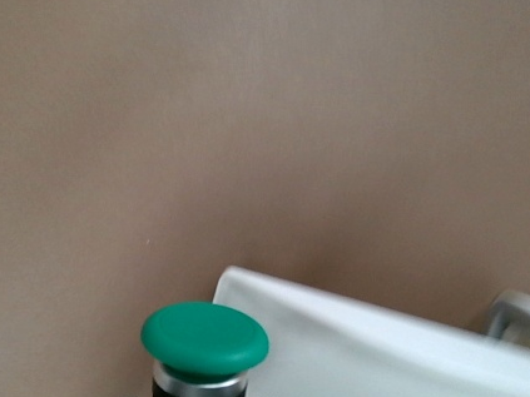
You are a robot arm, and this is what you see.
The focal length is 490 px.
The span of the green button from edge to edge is 0.037 metres.
